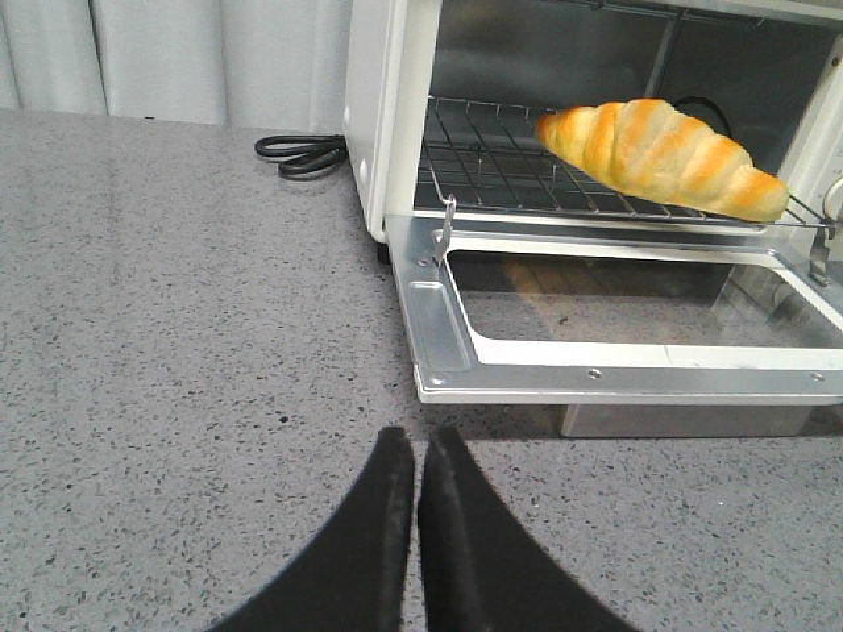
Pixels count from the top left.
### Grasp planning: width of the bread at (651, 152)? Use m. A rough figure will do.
0.05 m

